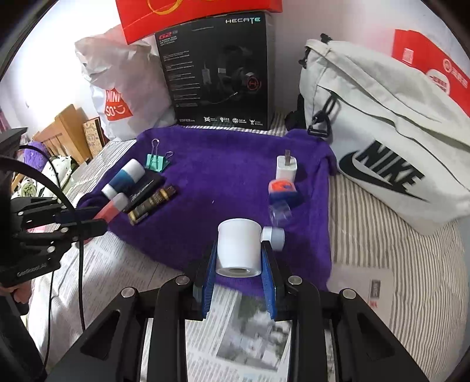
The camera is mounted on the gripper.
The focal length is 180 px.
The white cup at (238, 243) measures 2.6 cm across.
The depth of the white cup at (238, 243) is 10.3 cm.
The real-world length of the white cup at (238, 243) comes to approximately 3.7 cm.
